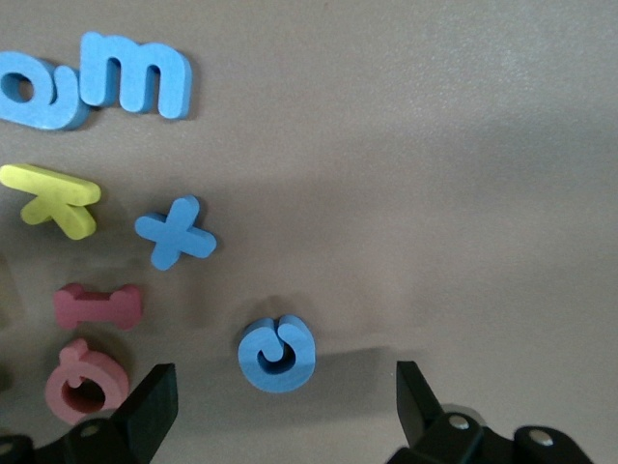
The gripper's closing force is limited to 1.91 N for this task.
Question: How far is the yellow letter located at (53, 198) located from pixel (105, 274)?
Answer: 3.5 cm

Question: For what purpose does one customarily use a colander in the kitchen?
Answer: Draining liquid from food

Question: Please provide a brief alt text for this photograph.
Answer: Colourful foam-like letters on a grey surface

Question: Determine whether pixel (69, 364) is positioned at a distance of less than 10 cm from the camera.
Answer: Nope

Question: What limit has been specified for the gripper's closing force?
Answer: 1.91 N

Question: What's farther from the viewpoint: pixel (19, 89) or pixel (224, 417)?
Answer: Pixel (224, 417)

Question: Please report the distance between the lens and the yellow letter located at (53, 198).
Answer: 13.8 cm

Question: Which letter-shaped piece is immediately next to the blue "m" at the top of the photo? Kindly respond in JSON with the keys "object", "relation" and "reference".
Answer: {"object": "blue rounded letter", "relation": "next to", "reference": "blue m"}

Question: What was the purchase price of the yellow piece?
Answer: The photo does not show its price.

